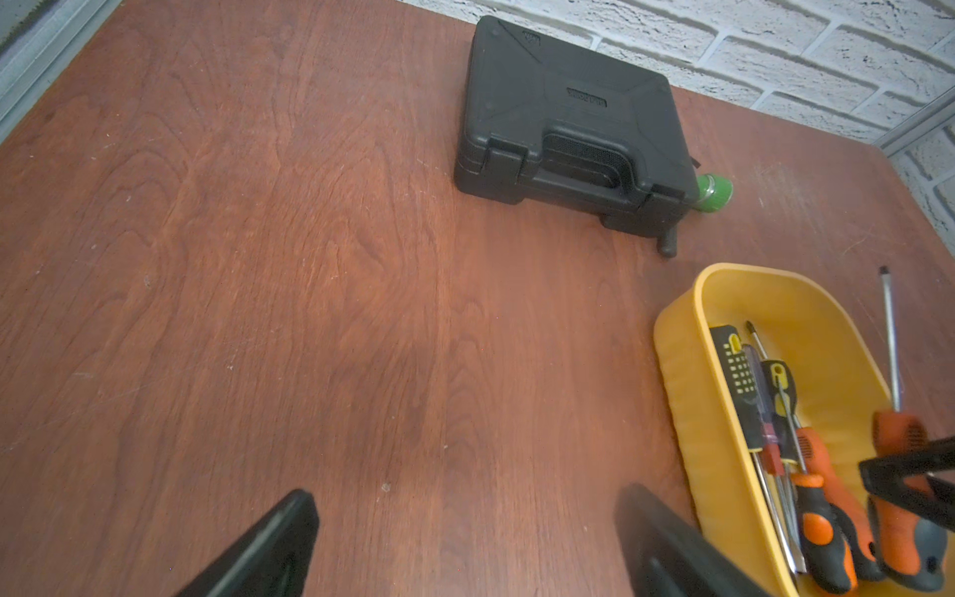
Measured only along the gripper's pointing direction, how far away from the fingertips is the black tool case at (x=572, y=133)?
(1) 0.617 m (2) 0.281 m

(2) 0.281 m

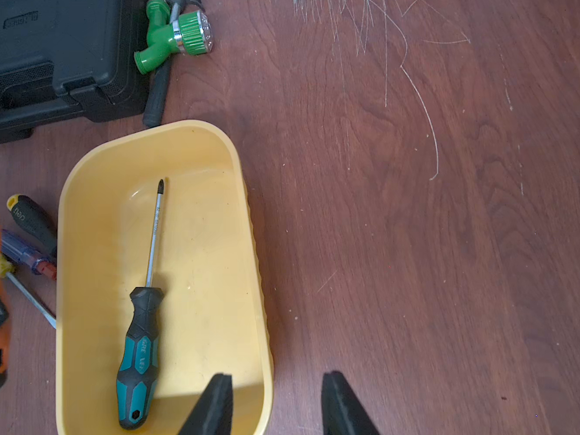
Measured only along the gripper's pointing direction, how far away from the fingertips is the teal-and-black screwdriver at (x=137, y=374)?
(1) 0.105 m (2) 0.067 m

(1) 0.105 m

